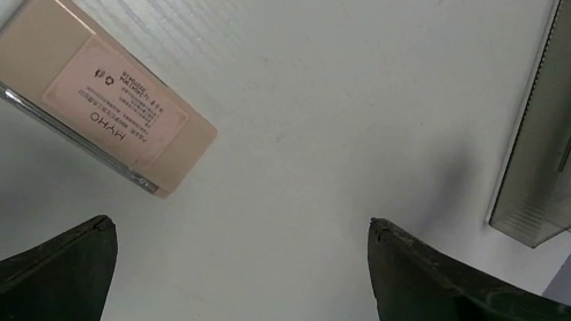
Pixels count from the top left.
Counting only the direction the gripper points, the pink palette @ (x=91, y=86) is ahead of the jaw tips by 6.9 centimeters.
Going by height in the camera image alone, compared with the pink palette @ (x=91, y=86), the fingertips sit lower.
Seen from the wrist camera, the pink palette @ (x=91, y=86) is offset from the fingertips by 6.5 centimeters to the left.
